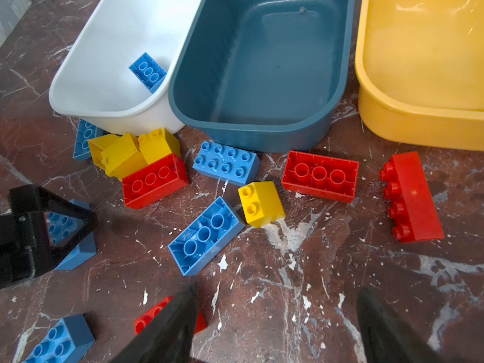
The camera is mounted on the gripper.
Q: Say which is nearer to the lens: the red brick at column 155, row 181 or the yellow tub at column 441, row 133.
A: yellow tub
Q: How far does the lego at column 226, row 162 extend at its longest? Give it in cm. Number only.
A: 6.9
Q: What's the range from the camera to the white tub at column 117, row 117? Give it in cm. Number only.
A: 22.0
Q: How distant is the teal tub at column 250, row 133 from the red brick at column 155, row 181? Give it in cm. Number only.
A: 12.0
